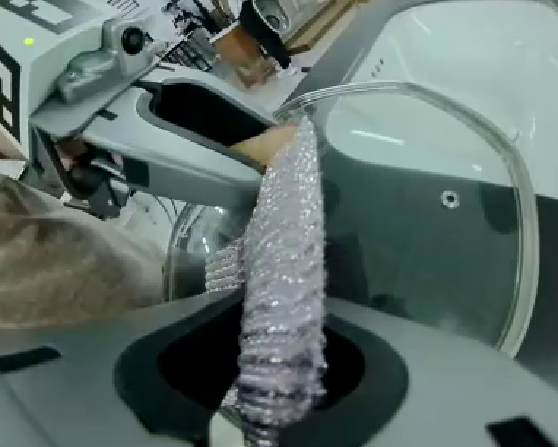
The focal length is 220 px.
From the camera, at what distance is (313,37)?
218.0 centimetres

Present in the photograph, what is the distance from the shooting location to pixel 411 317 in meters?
0.116

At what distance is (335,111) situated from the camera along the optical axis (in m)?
0.220

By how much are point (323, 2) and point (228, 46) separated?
91.54 inches

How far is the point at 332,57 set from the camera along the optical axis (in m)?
0.296

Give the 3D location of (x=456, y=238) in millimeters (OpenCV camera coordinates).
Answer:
(108, 13, 116)

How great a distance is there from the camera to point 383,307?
5.15 inches

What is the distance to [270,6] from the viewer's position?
1.576 m

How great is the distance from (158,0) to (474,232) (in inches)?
311.21

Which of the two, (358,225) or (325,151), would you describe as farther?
(325,151)

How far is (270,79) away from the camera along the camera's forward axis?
225.5 centimetres

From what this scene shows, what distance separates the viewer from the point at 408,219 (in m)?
0.138

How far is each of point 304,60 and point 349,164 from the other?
264.5 centimetres

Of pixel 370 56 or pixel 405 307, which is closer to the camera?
pixel 405 307

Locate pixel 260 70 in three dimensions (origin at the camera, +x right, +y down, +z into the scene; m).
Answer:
(-0.214, -1.833, 2.255)

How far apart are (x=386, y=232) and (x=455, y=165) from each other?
72 mm

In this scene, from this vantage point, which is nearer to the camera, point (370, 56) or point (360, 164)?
point (360, 164)

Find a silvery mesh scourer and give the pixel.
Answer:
[284,268]
